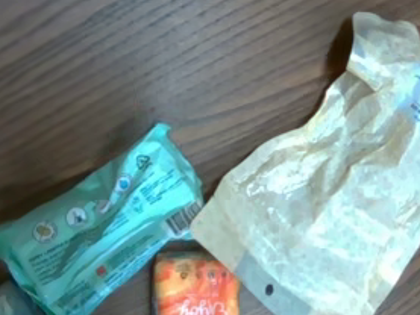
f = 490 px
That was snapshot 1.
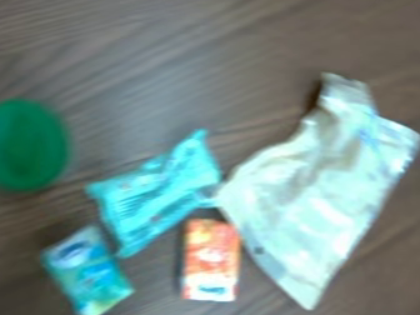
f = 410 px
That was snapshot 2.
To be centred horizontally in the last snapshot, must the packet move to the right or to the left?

right

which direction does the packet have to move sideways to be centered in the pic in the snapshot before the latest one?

right

